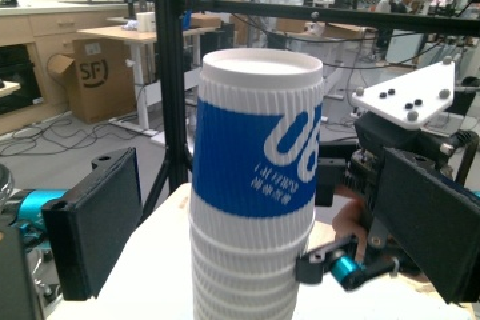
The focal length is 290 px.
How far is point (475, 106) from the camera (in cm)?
242.5
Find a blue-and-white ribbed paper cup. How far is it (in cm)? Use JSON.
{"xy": [260, 83], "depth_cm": 11.4}
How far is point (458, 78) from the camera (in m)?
2.371
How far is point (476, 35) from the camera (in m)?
0.733
